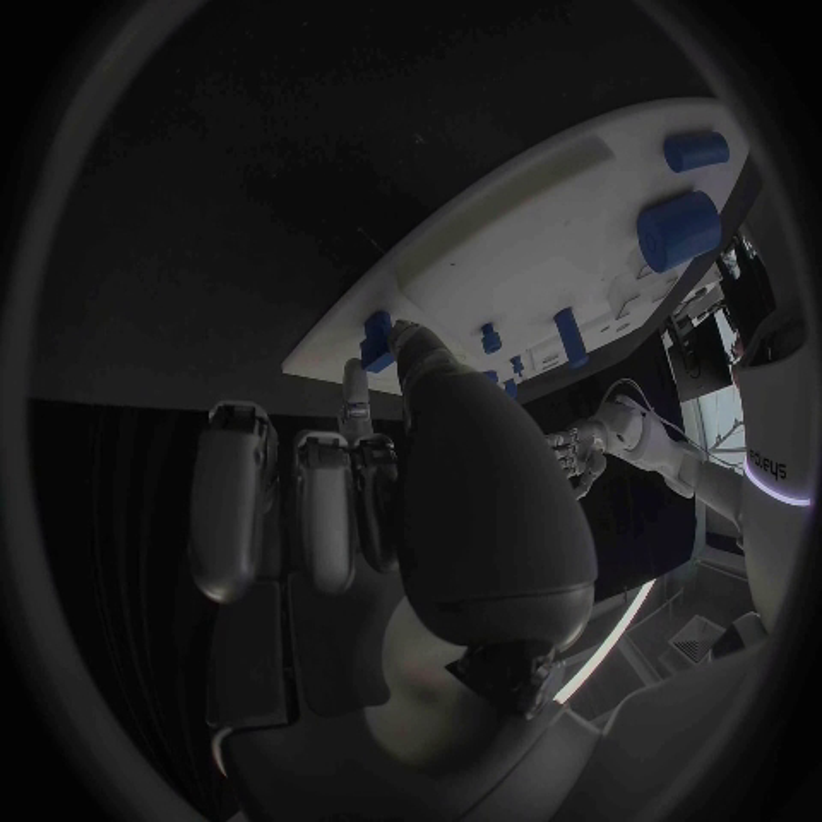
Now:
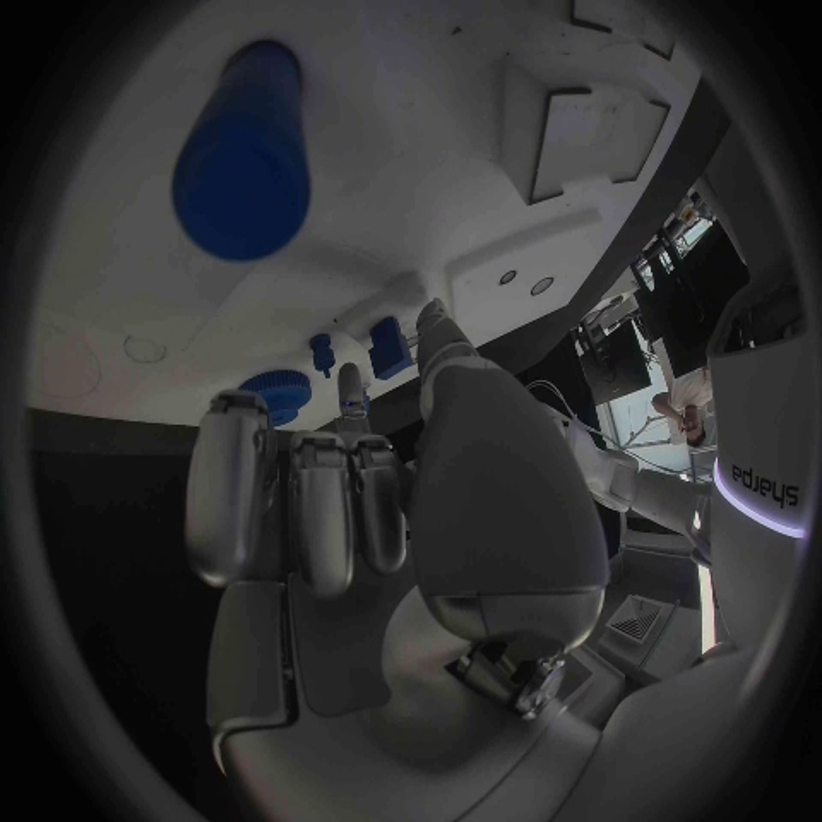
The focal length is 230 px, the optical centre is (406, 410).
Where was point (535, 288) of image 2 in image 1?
[618, 329]
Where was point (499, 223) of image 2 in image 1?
[602, 313]
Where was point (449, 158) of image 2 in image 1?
[589, 305]
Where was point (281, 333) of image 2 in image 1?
[506, 357]
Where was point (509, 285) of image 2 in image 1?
[604, 331]
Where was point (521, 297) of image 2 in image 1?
[610, 333]
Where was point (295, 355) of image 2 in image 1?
[502, 365]
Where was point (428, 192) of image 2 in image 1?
[580, 313]
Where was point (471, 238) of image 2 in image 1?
[590, 319]
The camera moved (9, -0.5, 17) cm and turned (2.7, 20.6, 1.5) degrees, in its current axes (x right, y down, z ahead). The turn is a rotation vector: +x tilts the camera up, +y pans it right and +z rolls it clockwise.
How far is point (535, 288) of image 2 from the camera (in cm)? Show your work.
Same point in image 1: (618, 329)
Lens distortion: too large to triangulate
Depth ≈ 16.3 cm
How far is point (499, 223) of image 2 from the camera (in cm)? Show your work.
Same point in image 1: (602, 313)
Lens distortion: too large to triangulate
Depth ≈ 9.9 cm
